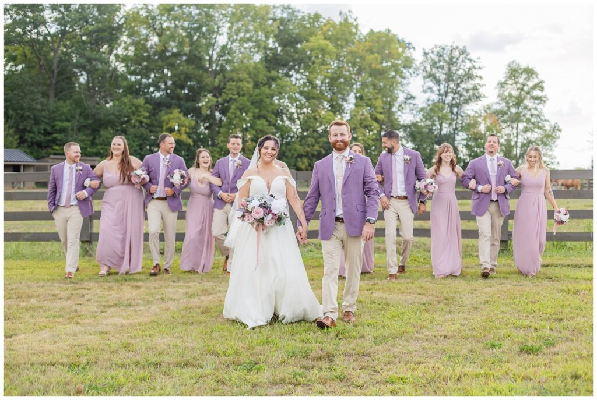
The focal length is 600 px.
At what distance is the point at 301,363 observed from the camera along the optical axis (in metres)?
5.07

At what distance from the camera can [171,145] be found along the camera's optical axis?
34.5ft

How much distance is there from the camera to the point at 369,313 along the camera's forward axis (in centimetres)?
698

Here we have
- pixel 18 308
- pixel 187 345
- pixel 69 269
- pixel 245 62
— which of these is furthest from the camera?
pixel 245 62

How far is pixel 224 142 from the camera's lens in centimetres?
3934

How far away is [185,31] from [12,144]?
13.9m

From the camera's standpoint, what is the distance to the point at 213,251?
427 inches

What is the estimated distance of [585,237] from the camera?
12.1 meters

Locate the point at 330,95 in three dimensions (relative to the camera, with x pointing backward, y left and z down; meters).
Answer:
(-43.97, -2.33, -7.70)

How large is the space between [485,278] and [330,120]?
1266 inches

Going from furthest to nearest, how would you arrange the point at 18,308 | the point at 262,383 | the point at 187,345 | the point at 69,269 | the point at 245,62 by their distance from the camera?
the point at 245,62
the point at 69,269
the point at 18,308
the point at 187,345
the point at 262,383

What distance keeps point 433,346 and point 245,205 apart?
2.55m

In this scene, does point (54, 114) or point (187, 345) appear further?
point (54, 114)

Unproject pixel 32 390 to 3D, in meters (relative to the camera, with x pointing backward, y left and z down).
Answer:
(-4.46, 1.97, 1.42)

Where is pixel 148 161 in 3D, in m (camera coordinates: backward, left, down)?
(-10.53, 2.63, -0.68)

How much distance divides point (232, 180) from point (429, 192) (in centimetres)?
337

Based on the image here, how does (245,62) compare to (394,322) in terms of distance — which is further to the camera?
(245,62)

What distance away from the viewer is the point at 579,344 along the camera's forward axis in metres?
5.43

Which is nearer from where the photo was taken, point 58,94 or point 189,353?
point 189,353

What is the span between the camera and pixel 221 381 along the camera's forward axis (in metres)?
4.66

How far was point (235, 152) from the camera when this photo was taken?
1033 centimetres

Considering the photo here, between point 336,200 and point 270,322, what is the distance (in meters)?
1.55

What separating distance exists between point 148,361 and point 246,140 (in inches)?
1383
